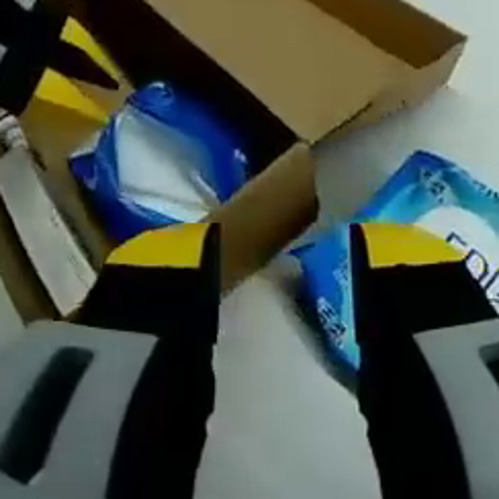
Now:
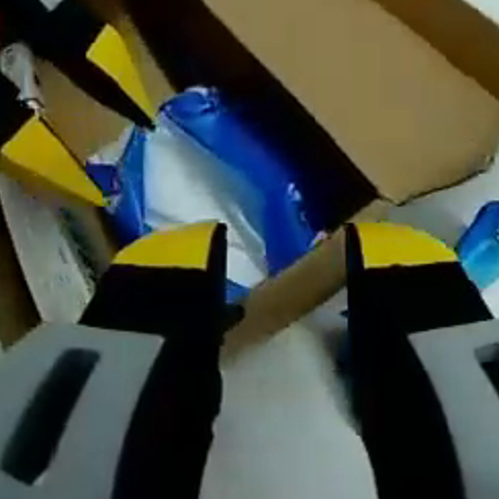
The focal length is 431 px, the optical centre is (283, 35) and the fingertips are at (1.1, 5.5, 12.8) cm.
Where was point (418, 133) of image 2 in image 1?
[335, 94]
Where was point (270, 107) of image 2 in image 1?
[215, 88]
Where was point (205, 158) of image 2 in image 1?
[167, 137]
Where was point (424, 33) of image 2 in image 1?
[343, 18]
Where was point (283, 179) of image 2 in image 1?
[230, 146]
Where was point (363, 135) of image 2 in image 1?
[290, 101]
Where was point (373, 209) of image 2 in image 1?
[295, 151]
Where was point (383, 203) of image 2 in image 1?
[301, 145]
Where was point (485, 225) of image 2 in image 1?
[409, 172]
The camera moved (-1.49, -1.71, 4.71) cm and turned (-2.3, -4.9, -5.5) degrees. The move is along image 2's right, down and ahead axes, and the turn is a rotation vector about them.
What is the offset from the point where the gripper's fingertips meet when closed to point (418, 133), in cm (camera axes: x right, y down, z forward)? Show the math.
Match in image 1: (335, 94)
Lens distortion: too large to triangulate
Depth ≈ 18.6 cm
Right of the camera ≈ 6.1 cm
Down from the camera ≈ 4.5 cm
From the fingertips = (right, down, depth) − fingertips = (6.1, 4.5, 18.6) − (1.1, 5.5, 12.8) = (5.0, -1.0, 5.8) cm
Would closing now pinch that exact spot? no
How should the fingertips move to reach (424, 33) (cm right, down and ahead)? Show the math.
Match in image 1: (343, 18)
Lens distortion: too large to triangulate
Depth ≈ 29.5 cm
Right of the camera ≈ 10.0 cm
Down from the camera ≈ -0.1 cm
From the fingertips = (right, down, depth) − fingertips = (10.0, -0.1, 29.5) − (1.1, 5.5, 12.8) = (8.9, -5.6, 16.7) cm
Would closing now pinch that exact spot? no
